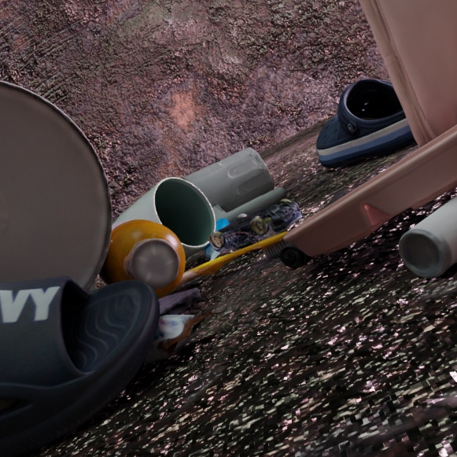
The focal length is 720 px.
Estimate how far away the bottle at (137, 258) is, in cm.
61.4
